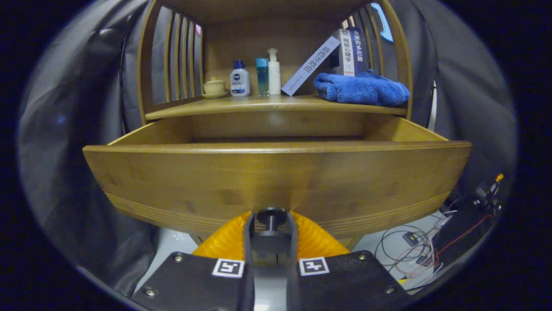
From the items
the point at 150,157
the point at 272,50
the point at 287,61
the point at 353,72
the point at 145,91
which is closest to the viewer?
the point at 150,157

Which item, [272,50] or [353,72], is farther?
[272,50]

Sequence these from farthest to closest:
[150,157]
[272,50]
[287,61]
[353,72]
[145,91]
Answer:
1. [287,61]
2. [272,50]
3. [353,72]
4. [145,91]
5. [150,157]

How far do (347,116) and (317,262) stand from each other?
427 mm

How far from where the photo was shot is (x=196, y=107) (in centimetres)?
29.6

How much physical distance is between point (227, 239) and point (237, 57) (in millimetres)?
652

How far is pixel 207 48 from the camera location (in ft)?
1.626

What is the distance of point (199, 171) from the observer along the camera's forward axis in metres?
0.134

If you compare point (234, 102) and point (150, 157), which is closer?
point (150, 157)

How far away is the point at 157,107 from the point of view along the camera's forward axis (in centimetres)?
30.6

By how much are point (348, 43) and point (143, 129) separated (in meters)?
0.558

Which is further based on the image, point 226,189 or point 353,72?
point 353,72

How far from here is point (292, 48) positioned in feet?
1.688

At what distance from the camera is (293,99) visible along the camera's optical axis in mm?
351

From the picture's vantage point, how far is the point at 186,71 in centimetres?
41.1

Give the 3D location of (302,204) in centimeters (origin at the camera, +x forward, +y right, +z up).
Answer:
(14.7, 2.4, -5.1)

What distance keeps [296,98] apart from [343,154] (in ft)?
0.980

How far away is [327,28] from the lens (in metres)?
0.461

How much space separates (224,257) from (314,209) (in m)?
0.098

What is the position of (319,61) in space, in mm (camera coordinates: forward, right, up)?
(389, 120, 291)

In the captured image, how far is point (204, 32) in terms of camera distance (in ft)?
1.474

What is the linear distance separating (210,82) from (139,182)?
1.473 ft

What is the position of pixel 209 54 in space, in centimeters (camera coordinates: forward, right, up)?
(51.0, -25.1, 44.1)
